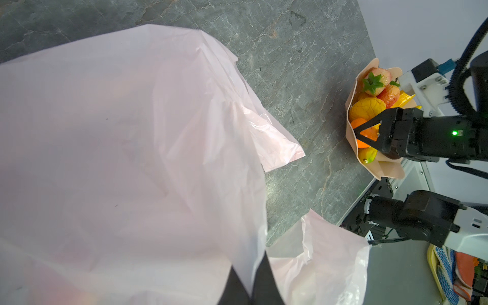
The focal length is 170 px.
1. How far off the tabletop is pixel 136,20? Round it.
about 0 cm
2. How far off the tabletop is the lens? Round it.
about 28 cm
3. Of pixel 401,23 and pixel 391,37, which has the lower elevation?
pixel 391,37
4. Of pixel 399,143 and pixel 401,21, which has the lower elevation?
pixel 401,21
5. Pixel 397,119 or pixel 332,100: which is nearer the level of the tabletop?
pixel 332,100
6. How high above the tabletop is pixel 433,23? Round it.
about 10 cm
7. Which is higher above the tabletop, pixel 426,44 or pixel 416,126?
pixel 416,126
